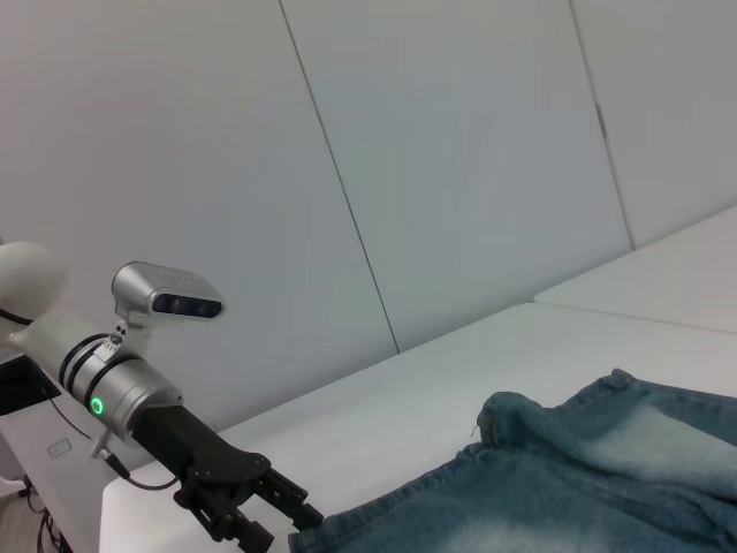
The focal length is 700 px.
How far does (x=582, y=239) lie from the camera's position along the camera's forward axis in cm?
100.6

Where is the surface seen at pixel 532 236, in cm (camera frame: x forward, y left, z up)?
(98.4, -22.2, 5.9)

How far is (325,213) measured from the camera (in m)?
0.90

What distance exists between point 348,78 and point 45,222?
0.40 m

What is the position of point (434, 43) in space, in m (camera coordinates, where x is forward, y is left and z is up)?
(0.917, -0.078, 0.308)

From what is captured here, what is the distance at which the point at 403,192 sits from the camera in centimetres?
92.9

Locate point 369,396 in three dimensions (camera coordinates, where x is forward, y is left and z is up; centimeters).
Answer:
(79.2, 0.7, -13.5)

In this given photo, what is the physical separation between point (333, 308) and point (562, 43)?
480 mm

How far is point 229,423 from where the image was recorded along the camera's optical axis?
0.90m

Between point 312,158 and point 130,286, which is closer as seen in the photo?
point 130,286

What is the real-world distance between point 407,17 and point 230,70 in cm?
23.8

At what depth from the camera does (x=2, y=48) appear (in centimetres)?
77.1

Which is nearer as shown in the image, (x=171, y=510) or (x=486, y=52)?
(x=171, y=510)

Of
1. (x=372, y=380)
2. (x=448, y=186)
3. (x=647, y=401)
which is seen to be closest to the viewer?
(x=647, y=401)

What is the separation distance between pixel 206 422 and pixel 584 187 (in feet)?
2.00

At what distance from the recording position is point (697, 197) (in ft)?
3.47

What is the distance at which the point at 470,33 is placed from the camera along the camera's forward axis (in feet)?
3.04

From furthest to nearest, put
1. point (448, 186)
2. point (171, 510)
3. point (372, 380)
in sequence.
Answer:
1. point (448, 186)
2. point (372, 380)
3. point (171, 510)

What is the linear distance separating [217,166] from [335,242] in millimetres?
177

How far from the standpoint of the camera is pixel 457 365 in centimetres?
79.4

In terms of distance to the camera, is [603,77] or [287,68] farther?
[603,77]

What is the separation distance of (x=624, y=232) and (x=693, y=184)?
0.14m

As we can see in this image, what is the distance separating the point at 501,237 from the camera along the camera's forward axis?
972 mm
